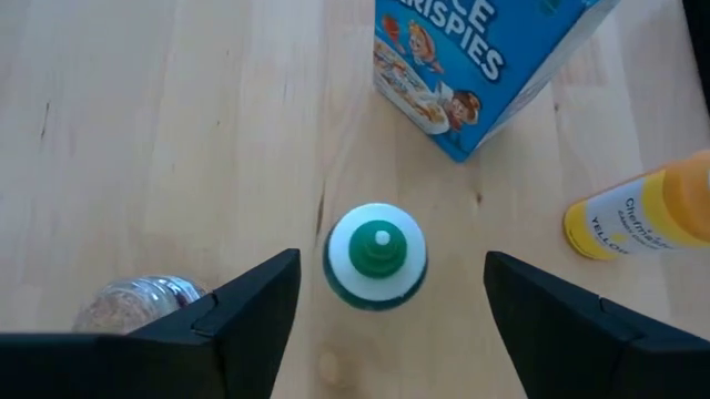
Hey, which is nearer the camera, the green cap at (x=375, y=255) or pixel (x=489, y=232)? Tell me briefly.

The green cap at (x=375, y=255).

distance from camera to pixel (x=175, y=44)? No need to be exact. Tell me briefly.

22cm, roughly.

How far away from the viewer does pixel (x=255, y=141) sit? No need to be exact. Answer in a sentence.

I'd estimate 21cm.

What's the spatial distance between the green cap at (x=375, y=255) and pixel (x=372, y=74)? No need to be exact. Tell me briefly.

Approximately 15cm.

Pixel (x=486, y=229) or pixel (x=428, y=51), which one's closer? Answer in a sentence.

Pixel (x=428, y=51) sits closer.

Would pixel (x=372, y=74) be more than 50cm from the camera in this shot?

No.

